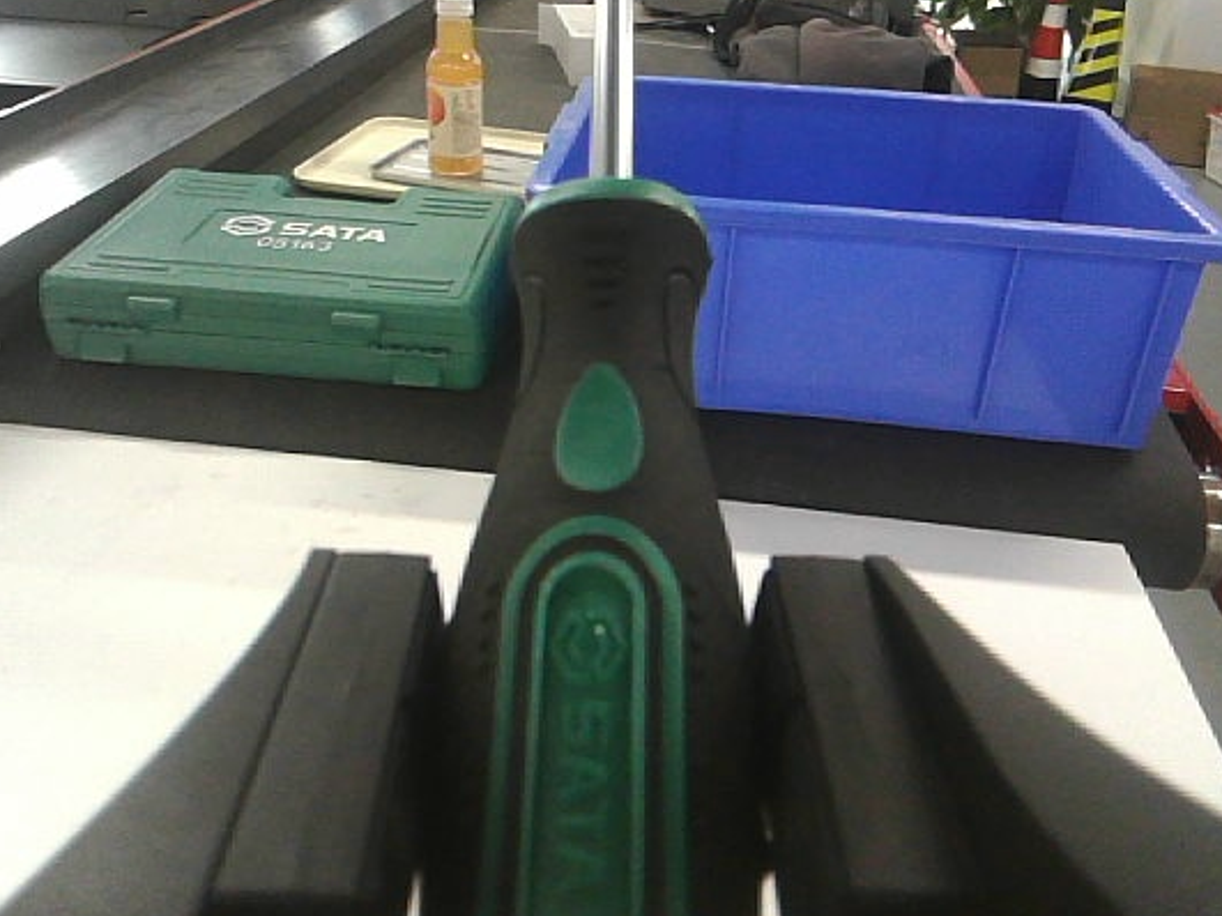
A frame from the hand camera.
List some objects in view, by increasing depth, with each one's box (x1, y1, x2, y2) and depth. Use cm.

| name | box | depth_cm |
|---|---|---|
| green plastic toolbox | [41, 170, 522, 389] | 88.3 |
| beige plastic tray | [295, 117, 545, 198] | 137.0 |

